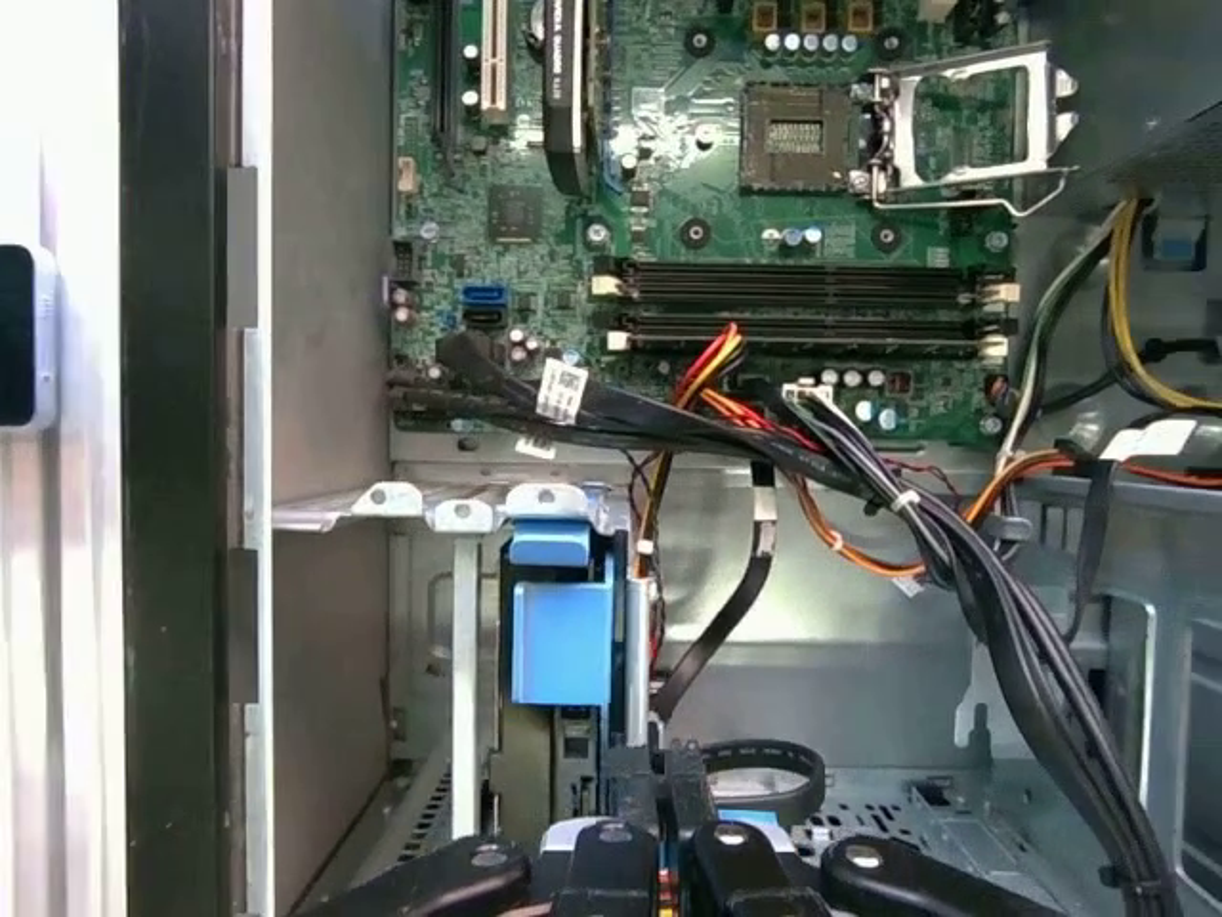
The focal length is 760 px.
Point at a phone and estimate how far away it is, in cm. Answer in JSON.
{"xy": [41, 319], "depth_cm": 31.1}
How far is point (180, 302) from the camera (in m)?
0.145
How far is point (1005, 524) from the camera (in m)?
0.271
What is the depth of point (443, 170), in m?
0.297
